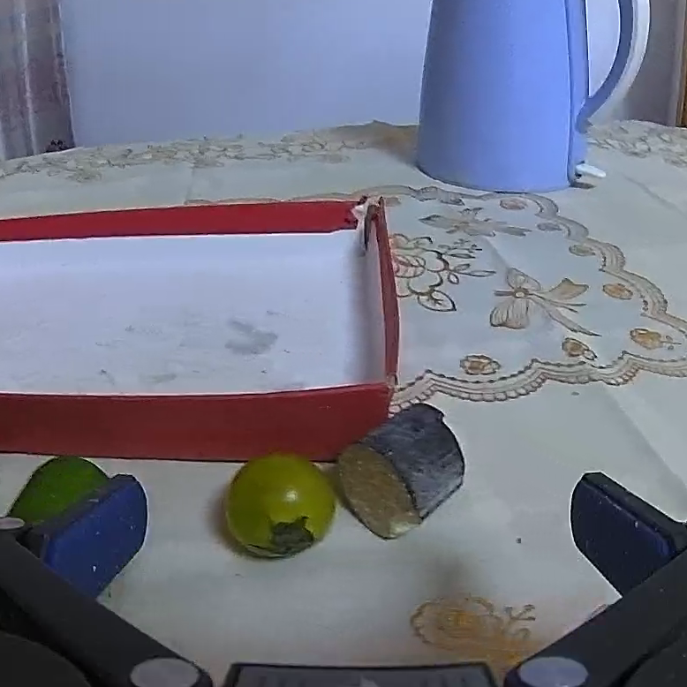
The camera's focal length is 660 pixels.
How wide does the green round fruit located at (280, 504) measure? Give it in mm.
About 36 mm, judging by the image.
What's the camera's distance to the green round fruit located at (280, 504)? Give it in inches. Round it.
That's 8 in.
